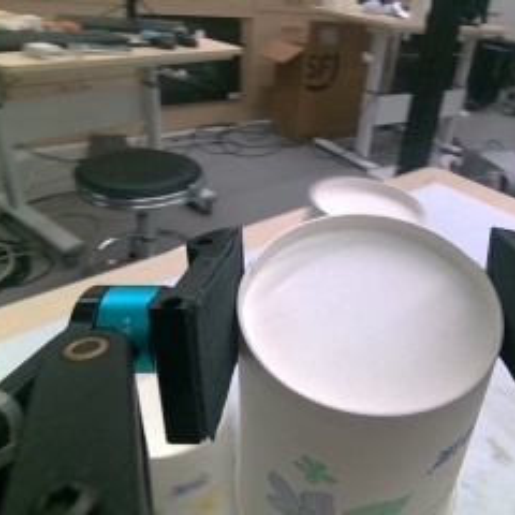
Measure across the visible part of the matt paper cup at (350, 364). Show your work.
Actual size ≈ 4.5 cm
Edges: (240, 363), (491, 367)
Size in pixels = √((491 - 240)² + (367 - 363)²) = 251 px
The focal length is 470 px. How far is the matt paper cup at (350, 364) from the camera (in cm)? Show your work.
Depth = focal length · actual size / size in pixels = 470 · 4.5 / 251 = 8.4 cm
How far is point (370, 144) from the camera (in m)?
2.572
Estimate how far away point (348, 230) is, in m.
0.105
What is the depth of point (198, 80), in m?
2.703
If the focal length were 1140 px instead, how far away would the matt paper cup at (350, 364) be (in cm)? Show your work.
Depth = focal length · actual size / size in pixels = 1140 · 4.5 / 251 = 20.4 cm
